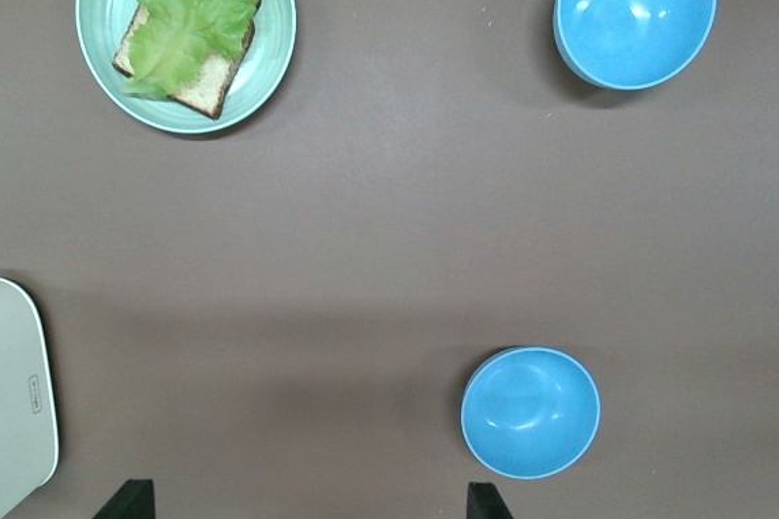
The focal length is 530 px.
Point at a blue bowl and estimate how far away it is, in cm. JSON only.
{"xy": [531, 400], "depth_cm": 55.1}
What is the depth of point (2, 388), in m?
0.468
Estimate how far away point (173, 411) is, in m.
0.563
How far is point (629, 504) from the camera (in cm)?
57.9
